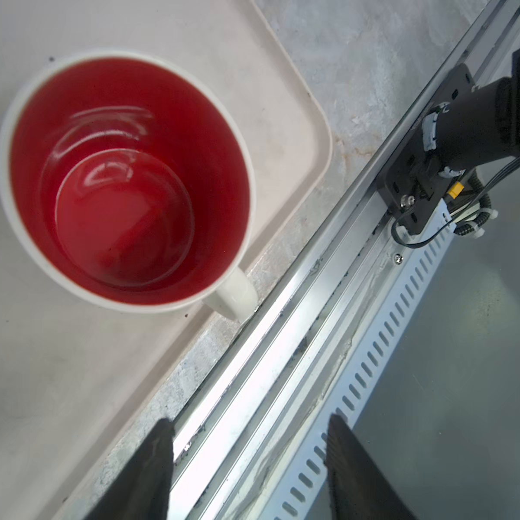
Please estimate the fingertips' distance from the red-lined mug. Use centimetres. Leave out the unit.
Answer: 13.5
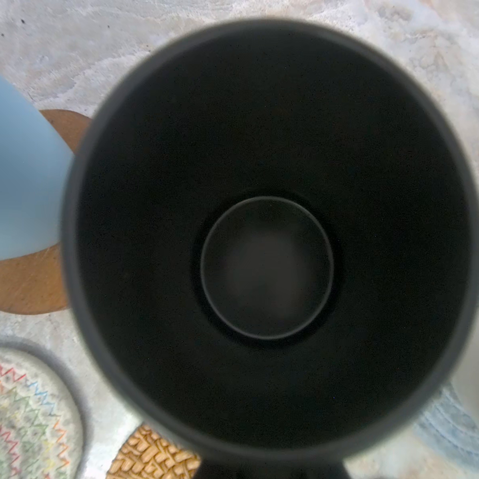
Please estimate the fingertips' distance from the grey-blue coaster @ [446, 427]. Use centimetres. Leave out the unit.
Answer: 11.7
